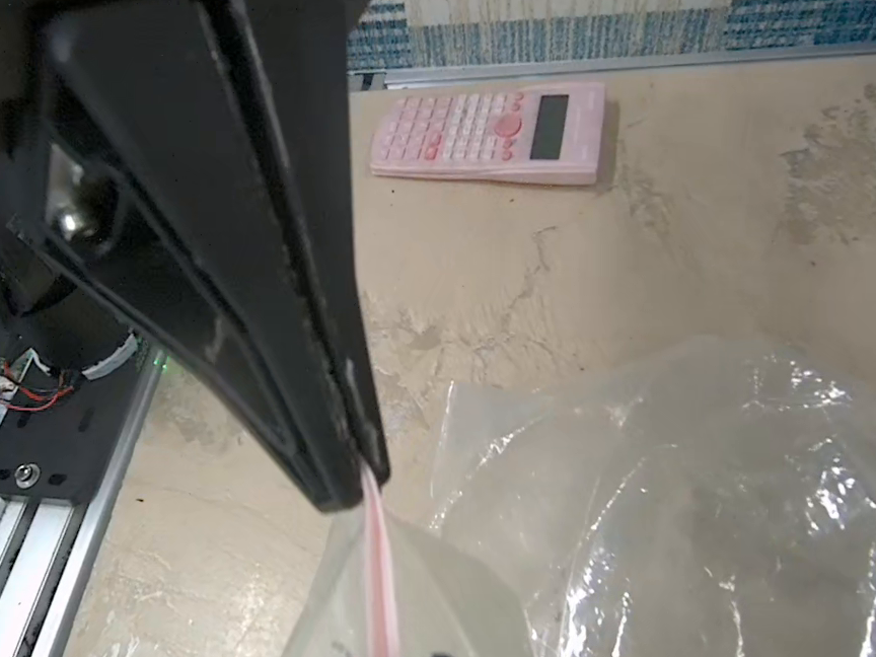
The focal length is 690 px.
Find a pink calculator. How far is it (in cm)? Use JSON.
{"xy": [526, 133], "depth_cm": 45.3}
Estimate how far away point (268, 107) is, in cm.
10.3
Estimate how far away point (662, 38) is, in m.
0.56
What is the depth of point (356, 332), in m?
0.12
